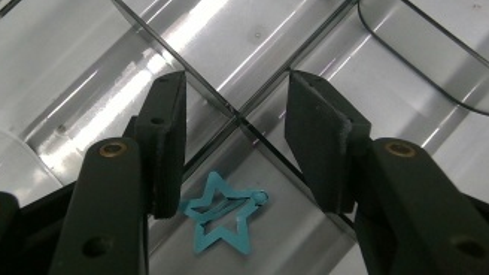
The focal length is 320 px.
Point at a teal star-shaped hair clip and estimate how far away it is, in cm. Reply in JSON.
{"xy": [248, 199], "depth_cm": 10.5}
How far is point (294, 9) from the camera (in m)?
0.123
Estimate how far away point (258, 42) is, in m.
0.122
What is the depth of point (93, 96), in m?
0.122
